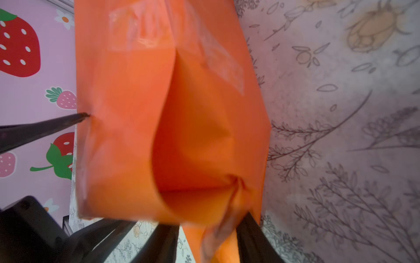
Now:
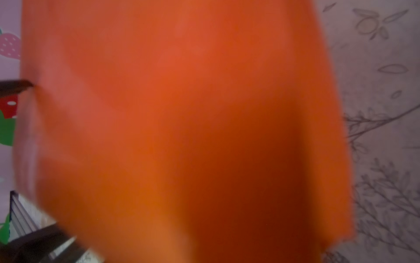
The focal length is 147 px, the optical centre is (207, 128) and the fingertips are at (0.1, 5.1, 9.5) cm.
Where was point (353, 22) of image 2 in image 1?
[293, 55]
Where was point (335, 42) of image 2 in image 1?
[283, 72]
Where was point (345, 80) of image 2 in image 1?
[295, 100]
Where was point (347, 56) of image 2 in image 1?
[294, 81]
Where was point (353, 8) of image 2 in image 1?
[292, 46]
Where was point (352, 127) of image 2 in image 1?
[306, 138]
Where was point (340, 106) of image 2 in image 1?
[294, 120]
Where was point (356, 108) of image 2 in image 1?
[306, 122]
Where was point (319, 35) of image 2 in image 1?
[271, 68]
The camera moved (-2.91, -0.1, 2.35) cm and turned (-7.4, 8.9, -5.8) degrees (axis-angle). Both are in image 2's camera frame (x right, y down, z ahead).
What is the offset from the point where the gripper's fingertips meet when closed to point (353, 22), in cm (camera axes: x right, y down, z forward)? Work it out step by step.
Same point in image 1: (293, 55)
Lens distortion: small
Without the rotation = (293, 55) rotated by (7.4, -8.9, 5.8) degrees = (277, 45)
Parallax in x = 277 - 353 = -76 px
Pixels from centre = 277 - 207 = 70 px
Depth = (focal length · move right - pixels from centre · move ahead) / parallax = (147 · (-2.91) - 70 · 2.35) / (-76) = (-427.77 - 164.5) / (-76) = -592.27 / (-76) = 7.8 cm
Right of the camera ≈ 7.8 cm
Down from the camera ≈ -5.3 cm
Offset = (right, down, depth) - fingertips = (7.8, -5.3, 7.8) - (0.1, 5.1, 9.5) = (7.7, -10.4, -1.7) cm
If I closed now, would that point be between the fingertips? no
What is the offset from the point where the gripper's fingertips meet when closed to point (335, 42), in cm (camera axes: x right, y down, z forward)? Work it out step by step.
Same point in image 1: (283, 72)
Lens distortion: small
Without the rotation = (283, 72) rotated by (7.4, -8.9, 5.8) degrees = (265, 61)
Parallax in x = 265 - 335 = -70 px
Pixels from centre = 265 - 207 = 58 px
Depth = (focal length · move right - pixels from centre · move ahead) / parallax = (147 · (-2.91) - 58 · 2.35) / (-70) = (-427.77 - 136.3) / (-70) = -564.07 / (-70) = 8.1 cm
Right of the camera ≈ 7.0 cm
Down from the camera ≈ -4.4 cm
Offset = (right, down, depth) - fingertips = (7.0, -4.4, 8.1) - (0.1, 5.1, 9.5) = (6.9, -9.5, -1.4) cm
If I closed now, would that point be between the fingertips? no
